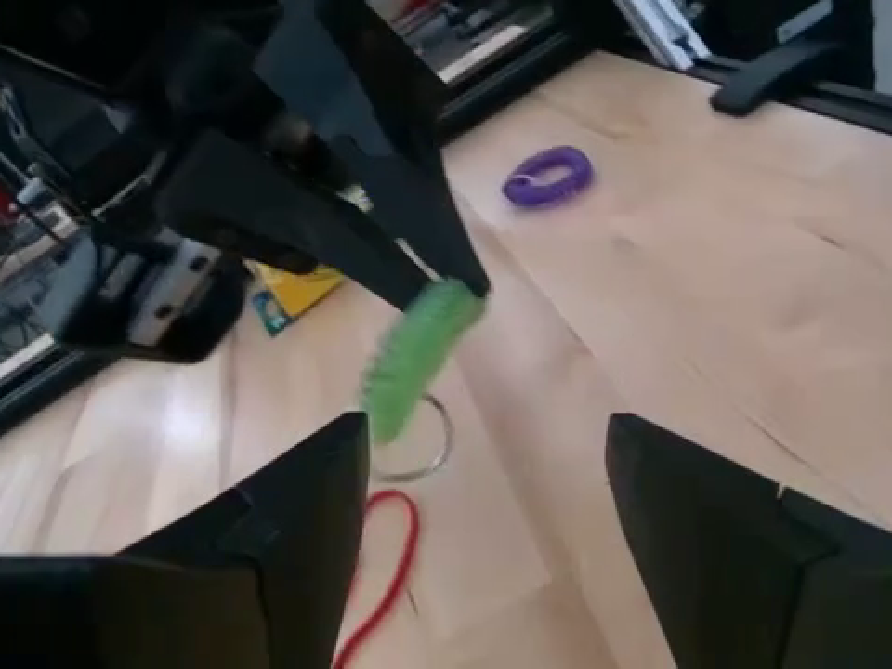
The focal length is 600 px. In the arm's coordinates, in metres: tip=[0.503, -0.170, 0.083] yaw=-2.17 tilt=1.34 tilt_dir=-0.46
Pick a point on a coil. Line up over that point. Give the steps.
Coil: pixel (419, 354)
Spot straight below the gripper: (650, 657)
Offset right in the image ≈ -0.009 m
Offset up in the image ≈ 0.020 m
Image right, in the arm's axes = (cos(yaw), sin(yaw)) = (cos(-2.17), sin(-2.17)) = (-0.564, -0.826)
Image up, in the arm's axes = (-sin(yaw), cos(yaw)) = (0.826, -0.564)
Move = offset right · image right + offset up · image up = -0.009 · (-0.564, -0.826) + 0.020 · (0.826, -0.564) = (0.022, -0.004) m
Goal = tip + move = (0.503, -0.170) + (0.022, -0.004) = (0.525, -0.174) m
Distance to move = √(0.022² + (-0.004)²) = 0.022 m
Lined up already (within 0.02 m)? 0.022 ≥ 0.02, so no
